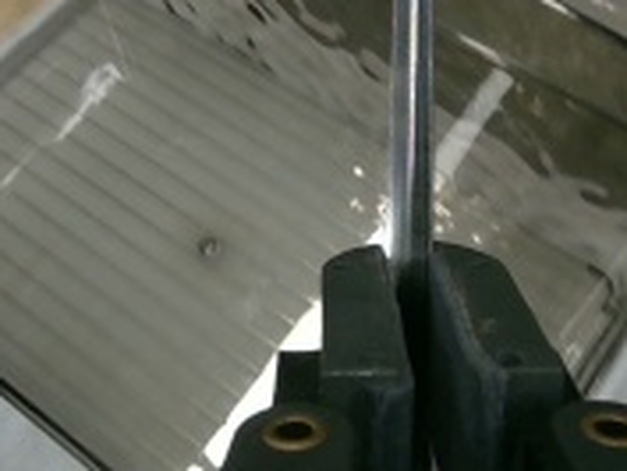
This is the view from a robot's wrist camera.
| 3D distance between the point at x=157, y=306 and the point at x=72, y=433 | 5 cm. |
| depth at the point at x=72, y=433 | 25 cm. |
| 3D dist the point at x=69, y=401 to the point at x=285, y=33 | 15 cm. |
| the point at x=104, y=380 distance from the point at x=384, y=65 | 14 cm. |
